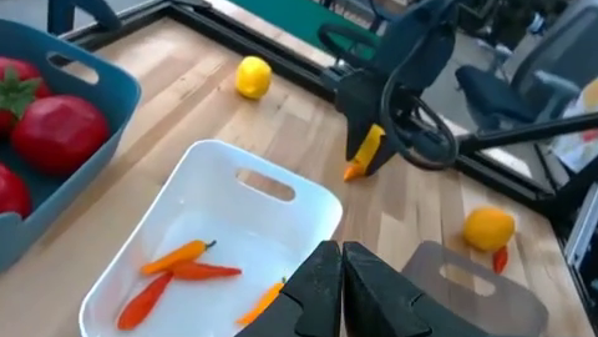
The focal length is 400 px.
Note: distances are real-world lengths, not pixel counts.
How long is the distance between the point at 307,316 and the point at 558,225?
0.758 m

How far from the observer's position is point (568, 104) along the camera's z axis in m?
2.138

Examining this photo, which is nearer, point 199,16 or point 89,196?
point 89,196

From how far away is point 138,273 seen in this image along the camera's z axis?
0.301 m

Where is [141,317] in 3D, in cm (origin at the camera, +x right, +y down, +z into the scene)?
(-11.3, 10.7, 28.5)

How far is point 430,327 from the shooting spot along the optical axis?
60mm

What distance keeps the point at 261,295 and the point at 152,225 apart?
11.2 centimetres

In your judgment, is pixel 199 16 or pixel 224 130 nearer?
pixel 224 130

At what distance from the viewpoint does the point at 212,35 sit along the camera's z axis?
2.175 ft

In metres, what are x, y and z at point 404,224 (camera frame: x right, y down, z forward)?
(0.134, 0.071, 0.510)

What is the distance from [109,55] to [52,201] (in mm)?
297

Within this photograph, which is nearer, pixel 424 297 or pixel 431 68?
pixel 424 297

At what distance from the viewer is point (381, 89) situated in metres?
0.403

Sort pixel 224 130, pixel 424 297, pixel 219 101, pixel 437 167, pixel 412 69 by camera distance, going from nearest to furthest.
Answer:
pixel 424 297 → pixel 412 69 → pixel 437 167 → pixel 224 130 → pixel 219 101

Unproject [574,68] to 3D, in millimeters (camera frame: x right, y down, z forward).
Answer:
(1591, -577, 2312)

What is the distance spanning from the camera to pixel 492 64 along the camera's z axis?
115.66 inches

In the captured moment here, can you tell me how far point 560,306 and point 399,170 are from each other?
0.279 meters

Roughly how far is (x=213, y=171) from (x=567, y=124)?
547 millimetres

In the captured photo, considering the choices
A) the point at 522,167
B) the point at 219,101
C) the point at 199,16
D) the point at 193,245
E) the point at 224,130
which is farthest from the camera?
the point at 522,167

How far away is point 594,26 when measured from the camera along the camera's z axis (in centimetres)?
224.5

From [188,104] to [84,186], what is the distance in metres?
0.199

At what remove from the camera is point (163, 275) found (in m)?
0.316

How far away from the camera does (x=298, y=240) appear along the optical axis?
37.6cm
